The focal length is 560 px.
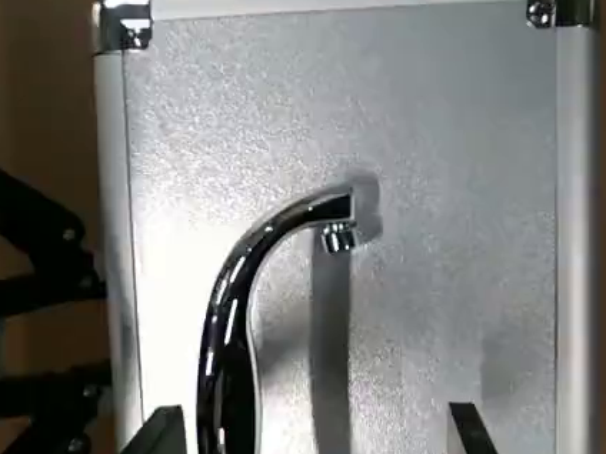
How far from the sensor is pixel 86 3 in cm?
34.4

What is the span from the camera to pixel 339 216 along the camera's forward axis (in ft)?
0.542

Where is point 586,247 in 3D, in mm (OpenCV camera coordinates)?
(87, 6, 162)

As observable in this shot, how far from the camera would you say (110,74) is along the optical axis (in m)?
0.179

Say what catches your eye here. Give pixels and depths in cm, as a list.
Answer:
- chrome handle (232, 363): 15.1 cm

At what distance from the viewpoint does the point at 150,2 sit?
175 mm

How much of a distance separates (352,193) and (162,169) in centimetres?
6.1

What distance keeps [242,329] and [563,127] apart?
0.111 metres

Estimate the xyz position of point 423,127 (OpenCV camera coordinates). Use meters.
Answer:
(0.037, -0.030, 0.166)

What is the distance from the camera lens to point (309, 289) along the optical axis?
17.6cm

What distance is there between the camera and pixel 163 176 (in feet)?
0.591

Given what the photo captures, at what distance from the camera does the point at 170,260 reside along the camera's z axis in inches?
7.17

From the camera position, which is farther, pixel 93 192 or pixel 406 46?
pixel 93 192

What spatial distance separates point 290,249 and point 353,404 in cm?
5.4

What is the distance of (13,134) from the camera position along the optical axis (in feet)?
1.179

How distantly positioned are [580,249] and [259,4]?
0.405 ft

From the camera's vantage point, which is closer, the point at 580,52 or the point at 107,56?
the point at 580,52

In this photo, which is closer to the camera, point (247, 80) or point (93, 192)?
point (247, 80)
